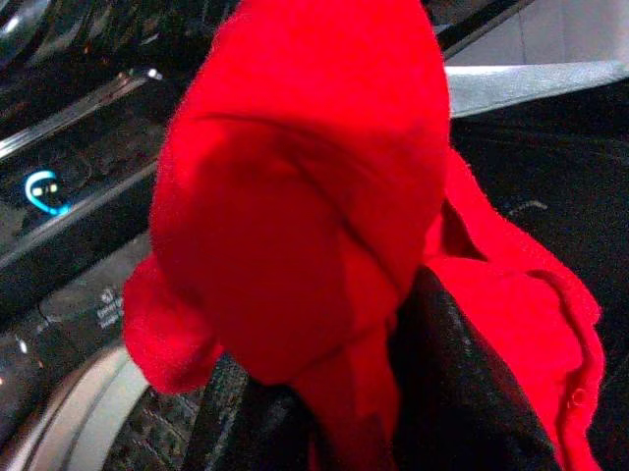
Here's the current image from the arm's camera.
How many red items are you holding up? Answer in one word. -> One
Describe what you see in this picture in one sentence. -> A bunched-up red cloth item is held in dark gripper fingers, close to the camera, beside what looks like the front of a laundry machine with a glowing blue light on its dark panel.
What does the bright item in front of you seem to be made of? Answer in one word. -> Fabric
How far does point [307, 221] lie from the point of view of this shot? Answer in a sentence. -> Point [307, 221] sits 6 cm from the camera.
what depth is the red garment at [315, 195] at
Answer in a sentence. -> The camera depth at the red garment at [315, 195] is 6 cm.
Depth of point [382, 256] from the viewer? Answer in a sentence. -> Point [382, 256] appears at a camera distance of 6 cm.
